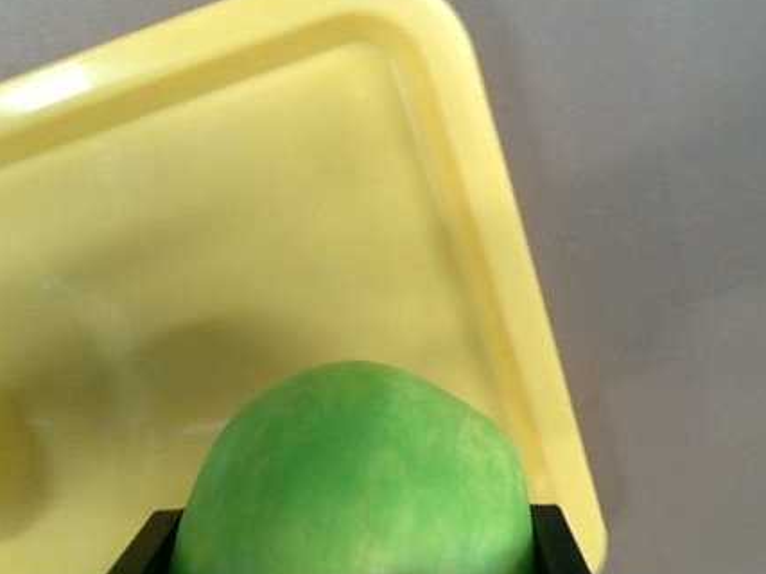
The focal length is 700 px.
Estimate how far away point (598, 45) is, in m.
0.236
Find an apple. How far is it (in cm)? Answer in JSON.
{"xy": [352, 562], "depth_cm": 11.5}
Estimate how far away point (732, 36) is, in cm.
23.5
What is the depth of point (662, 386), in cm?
28.7
